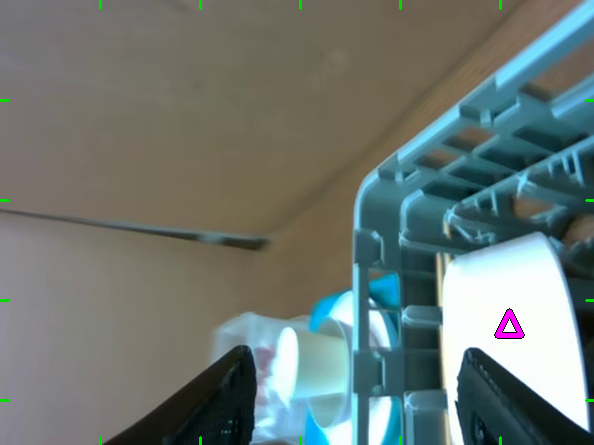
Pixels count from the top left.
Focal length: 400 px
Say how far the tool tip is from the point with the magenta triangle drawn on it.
approx. 12 cm
